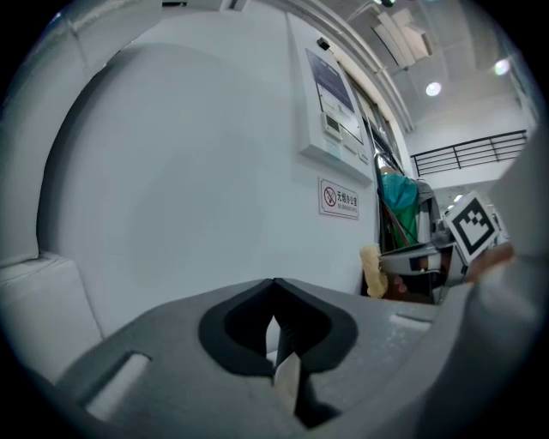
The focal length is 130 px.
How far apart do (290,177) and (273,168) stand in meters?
0.053

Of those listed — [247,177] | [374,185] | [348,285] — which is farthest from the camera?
[374,185]

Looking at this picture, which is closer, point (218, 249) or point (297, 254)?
point (218, 249)

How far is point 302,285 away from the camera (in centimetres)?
9.0

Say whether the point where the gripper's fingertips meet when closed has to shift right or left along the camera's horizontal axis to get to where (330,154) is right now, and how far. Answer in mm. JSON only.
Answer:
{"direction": "right", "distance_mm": 167}

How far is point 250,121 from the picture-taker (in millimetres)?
279

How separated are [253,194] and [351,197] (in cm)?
40.5

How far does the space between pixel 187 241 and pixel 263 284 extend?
0.607 ft

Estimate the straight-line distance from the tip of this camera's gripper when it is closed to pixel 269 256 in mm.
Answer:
180

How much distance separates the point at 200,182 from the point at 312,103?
439 millimetres

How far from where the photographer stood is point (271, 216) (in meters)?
0.295

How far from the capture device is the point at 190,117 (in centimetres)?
20.9

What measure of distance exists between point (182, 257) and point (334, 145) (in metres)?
0.504

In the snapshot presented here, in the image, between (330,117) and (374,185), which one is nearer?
(330,117)

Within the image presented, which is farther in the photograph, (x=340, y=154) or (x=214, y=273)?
(x=340, y=154)

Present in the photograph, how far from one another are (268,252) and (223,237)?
0.338 ft

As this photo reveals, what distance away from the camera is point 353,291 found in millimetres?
452

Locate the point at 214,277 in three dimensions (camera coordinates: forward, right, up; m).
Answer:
(0.225, -0.113, -0.114)

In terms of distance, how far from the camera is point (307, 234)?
1.129 ft

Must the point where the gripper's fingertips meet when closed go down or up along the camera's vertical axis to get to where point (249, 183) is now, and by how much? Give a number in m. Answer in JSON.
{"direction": "up", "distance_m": 0.130}

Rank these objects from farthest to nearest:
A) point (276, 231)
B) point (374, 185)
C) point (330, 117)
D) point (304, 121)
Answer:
point (374, 185)
point (330, 117)
point (304, 121)
point (276, 231)

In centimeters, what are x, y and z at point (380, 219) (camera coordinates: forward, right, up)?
(51.7, 50.7, -0.8)

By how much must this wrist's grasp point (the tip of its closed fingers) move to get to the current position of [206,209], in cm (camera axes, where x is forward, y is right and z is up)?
(11.7, -13.4, 6.9)

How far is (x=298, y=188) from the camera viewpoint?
0.341 metres

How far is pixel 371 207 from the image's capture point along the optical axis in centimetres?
53.6

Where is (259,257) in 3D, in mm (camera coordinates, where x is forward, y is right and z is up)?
(274, -31, -86)

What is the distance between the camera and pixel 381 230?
51.1 centimetres
